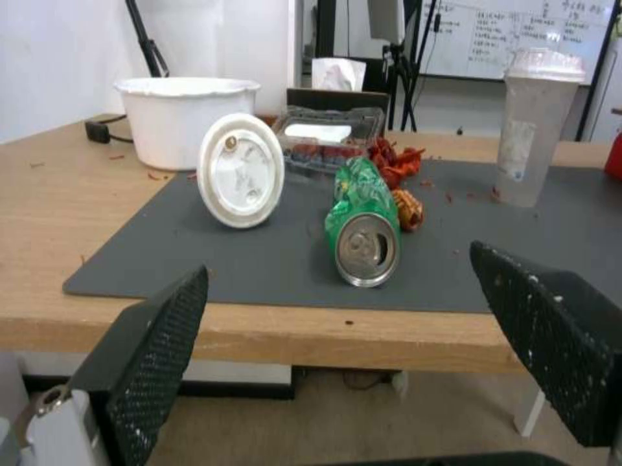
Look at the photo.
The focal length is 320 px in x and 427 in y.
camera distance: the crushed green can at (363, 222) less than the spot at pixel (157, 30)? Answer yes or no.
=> yes
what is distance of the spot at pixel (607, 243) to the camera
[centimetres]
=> 35.5
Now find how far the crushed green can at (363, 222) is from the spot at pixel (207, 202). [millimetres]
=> 167
